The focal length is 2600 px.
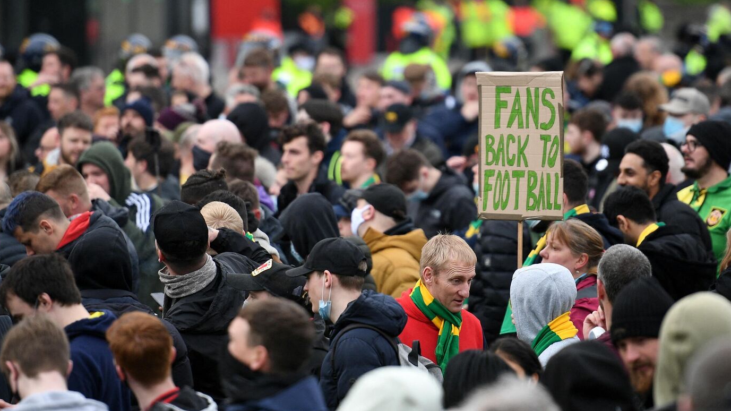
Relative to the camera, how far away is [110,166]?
697 inches

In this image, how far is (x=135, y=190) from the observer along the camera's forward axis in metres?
18.1

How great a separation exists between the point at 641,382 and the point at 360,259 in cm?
279

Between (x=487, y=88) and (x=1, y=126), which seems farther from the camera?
(x=1, y=126)

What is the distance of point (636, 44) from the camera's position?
3415 centimetres

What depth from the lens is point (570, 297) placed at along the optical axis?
12710mm

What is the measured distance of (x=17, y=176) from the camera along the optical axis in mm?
17415

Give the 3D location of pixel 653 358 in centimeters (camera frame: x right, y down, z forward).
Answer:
(108, 57, 975)

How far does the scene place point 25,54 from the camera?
1223 inches

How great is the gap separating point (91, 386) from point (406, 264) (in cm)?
485

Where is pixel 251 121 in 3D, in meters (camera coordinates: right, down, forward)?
(-0.91, -0.67, 20.88)

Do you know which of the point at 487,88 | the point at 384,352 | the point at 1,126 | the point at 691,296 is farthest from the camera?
the point at 1,126

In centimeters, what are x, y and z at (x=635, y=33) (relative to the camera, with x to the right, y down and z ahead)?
(387, -247, 3727)

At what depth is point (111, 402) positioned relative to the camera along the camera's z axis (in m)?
11.1

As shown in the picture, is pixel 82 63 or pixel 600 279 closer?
pixel 600 279

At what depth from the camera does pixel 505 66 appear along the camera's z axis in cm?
3955

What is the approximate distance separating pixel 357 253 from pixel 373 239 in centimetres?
363

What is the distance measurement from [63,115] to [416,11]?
43247 millimetres

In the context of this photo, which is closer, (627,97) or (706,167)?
(706,167)

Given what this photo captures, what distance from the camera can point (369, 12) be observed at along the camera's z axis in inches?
2749

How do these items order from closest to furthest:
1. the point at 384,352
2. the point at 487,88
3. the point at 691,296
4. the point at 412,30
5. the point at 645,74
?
the point at 691,296, the point at 384,352, the point at 487,88, the point at 645,74, the point at 412,30

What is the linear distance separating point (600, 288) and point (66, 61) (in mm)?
17703

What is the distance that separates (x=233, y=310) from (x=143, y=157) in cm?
577
